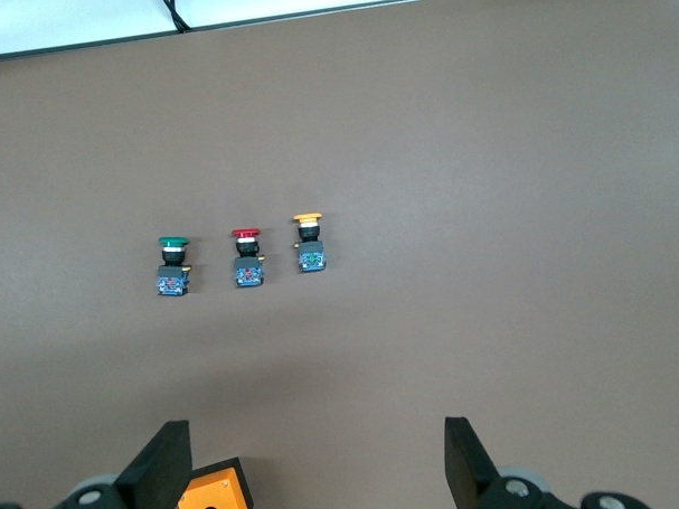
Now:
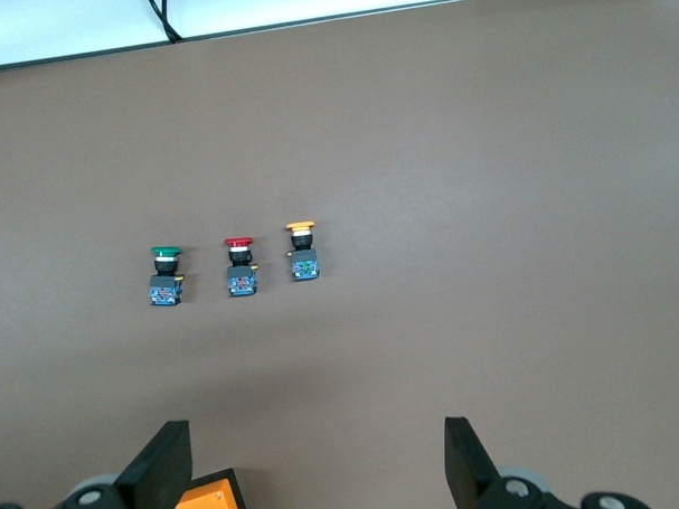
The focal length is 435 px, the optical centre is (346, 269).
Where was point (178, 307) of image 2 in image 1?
[185, 297]
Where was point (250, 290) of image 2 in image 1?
[256, 281]
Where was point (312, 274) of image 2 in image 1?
[319, 266]
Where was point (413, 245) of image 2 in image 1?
[419, 238]
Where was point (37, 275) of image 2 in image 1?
[45, 264]
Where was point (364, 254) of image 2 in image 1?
[370, 246]
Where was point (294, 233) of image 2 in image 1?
[301, 224]
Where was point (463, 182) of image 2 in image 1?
[470, 176]
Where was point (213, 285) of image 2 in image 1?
[220, 276]
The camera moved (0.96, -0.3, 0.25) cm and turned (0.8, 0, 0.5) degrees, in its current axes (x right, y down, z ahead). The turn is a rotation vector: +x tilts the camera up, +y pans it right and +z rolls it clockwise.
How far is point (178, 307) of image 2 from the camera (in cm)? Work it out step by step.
Same point in image 1: (185, 297)
Lens distortion: small
With the camera's turn undone = (185, 297) rotated by (-0.8, 0, -0.5) degrees = (185, 305)
Parallax in x = 185 - 178 = 7 px, too small to triangulate
Depth by eye: about 60.0 cm
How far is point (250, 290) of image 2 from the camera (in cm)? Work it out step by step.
Same point in image 1: (256, 281)
Lens distortion: small
With the camera's turn undone = (256, 281) rotated by (-0.8, 0, -0.5) degrees = (256, 288)
Parallax in x = 256 - 250 = 6 px, too small to triangulate
Depth by eye: about 57.9 cm
